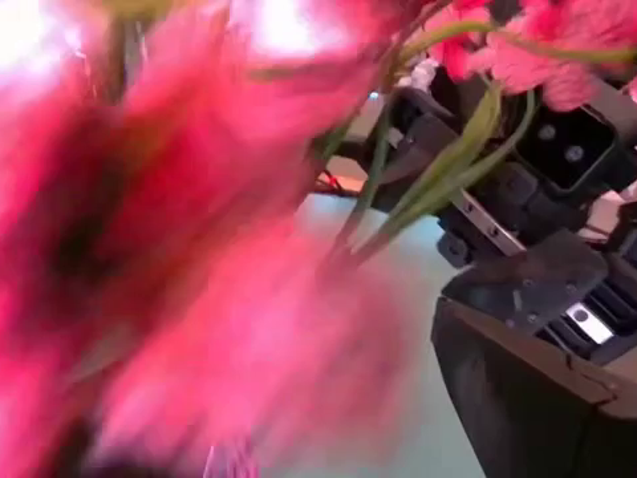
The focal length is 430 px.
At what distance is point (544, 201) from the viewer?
234 mm

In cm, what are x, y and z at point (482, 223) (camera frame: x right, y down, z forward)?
(9.1, -0.9, 24.5)

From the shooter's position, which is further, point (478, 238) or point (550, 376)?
point (478, 238)

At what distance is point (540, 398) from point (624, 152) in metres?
0.191

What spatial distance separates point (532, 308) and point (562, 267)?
0.023 m

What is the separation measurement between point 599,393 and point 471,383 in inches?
1.11

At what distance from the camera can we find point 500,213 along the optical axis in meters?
0.242

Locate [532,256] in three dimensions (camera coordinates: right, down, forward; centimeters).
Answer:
(10.0, 0.8, 20.5)

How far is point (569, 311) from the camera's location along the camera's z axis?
21.5 centimetres

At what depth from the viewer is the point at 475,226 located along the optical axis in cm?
24.9

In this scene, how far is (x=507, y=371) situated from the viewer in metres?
0.077

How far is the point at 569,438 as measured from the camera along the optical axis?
6.3 centimetres

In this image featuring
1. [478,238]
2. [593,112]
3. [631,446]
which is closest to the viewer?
[631,446]

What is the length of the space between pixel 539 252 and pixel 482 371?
14.3cm

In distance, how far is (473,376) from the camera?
8.8 centimetres

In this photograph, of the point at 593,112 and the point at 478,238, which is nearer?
the point at 593,112

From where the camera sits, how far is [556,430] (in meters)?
0.065
